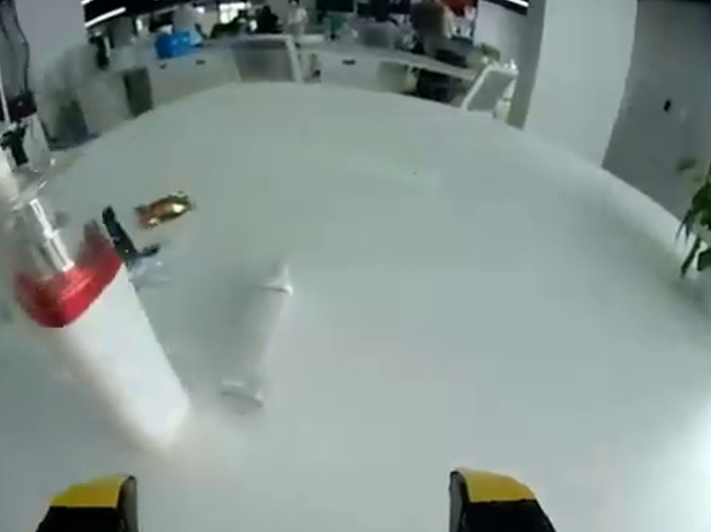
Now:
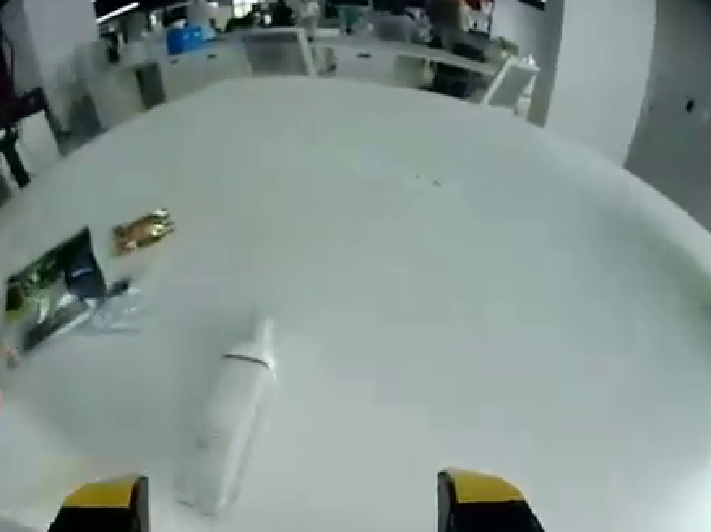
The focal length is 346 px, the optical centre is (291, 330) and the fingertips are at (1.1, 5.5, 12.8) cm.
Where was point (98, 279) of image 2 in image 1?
[127, 245]
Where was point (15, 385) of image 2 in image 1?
[42, 348]
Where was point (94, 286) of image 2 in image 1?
[125, 250]
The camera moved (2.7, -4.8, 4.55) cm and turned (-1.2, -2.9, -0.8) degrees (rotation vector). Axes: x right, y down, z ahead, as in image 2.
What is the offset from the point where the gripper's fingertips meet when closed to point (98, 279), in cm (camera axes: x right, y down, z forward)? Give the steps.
Match in image 1: (127, 245)
Lens distortion: too large to triangulate
Estimated depth ~ 27.1 cm
Right of the camera ~ -17.2 cm
Down from the camera ~ -4.5 cm
Offset = (right, down, depth) - fingertips = (-17.2, -4.5, 27.1) - (1.1, 5.5, 12.8) = (-18.3, -10.0, 14.3) cm
Between the fingers? no
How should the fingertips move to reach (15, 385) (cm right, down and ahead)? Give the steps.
Match in image 1: (42, 348)
Lens distortion: too large to triangulate
Estimated depth ~ 21.3 cm
Right of the camera ~ -22.5 cm
Down from the camera ~ 4.5 cm
Offset = (right, down, depth) - fingertips = (-22.5, 4.5, 21.3) - (1.1, 5.5, 12.8) = (-23.6, -1.0, 8.5) cm
Between the fingers? no
